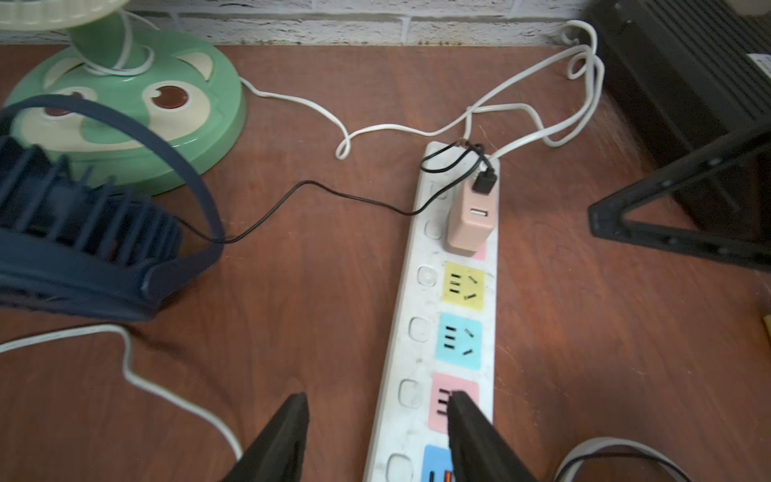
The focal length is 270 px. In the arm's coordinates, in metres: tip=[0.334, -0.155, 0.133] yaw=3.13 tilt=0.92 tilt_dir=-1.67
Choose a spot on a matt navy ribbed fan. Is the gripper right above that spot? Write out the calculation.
Matt navy ribbed fan: pixel (84, 251)
Going straight down, the gripper lands at: (362, 390)
Offset right in the picture ≈ -0.149 m
Offset up in the picture ≈ 0.061 m
Picture right, in the arm's axes = (cos(yaw), sin(yaw)) = (cos(3.13), sin(3.13)) = (-1.000, 0.012)
Picture up, in the arm's axes = (-sin(yaw), cos(yaw)) = (-0.012, -1.000)
Move = offset right × picture right + offset up × picture up = -0.149 × (-1.000, 0.012) + 0.061 × (-0.012, -1.000) = (0.148, -0.063) m
Target = tip + move = (0.334, -0.155) + (0.148, -0.063) = (0.482, -0.218) m
Distance to move = √(0.148² + (-0.063)²) = 0.161 m
Lined up (within 0.02 m)? 0.161 ≥ 0.02, so no
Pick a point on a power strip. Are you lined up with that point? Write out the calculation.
Power strip: pixel (421, 301)
Going straight down, the gripper lands at: (362, 390)
Offset right in the picture ≈ 0.042 m
Offset up in the picture ≈ 0.057 m
Picture right, in the arm's axes = (cos(yaw), sin(yaw)) = (cos(3.13), sin(3.13)) = (-1.000, 0.012)
Picture up, in the arm's axes = (-sin(yaw), cos(yaw)) = (-0.012, -1.000)
Move = offset right × picture right + offset up × picture up = 0.042 × (-1.000, 0.012) + 0.057 × (-0.012, -1.000) = (-0.043, -0.056) m
Target = tip + move = (0.334, -0.155) + (-0.043, -0.056) = (0.291, -0.211) m
Distance to move = √((-0.043)² + (-0.056)²) = 0.071 m
Lined up (within 0.02 m)? 0.071 ≥ 0.02, so no
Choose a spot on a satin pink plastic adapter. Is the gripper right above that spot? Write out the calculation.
Satin pink plastic adapter: pixel (469, 224)
Going straight down, the gripper lands at: (362, 390)
Offset right in the picture ≈ 0.070 m
Offset up in the picture ≈ 0.099 m
Picture right, in the arm's axes = (cos(yaw), sin(yaw)) = (cos(3.13), sin(3.13)) = (-1.000, 0.012)
Picture up, in the arm's axes = (-sin(yaw), cos(yaw)) = (-0.012, -1.000)
Move = offset right × picture right + offset up × picture up = 0.070 × (-1.000, 0.012) + 0.099 × (-0.012, -1.000) = (-0.071, -0.098) m
Target = tip + move = (0.334, -0.155) + (-0.071, -0.098) = (0.263, -0.253) m
Distance to move = √((-0.071)² + (-0.098)²) = 0.121 m
Lined up (within 0.02 m)? 0.121 ≥ 0.02, so no
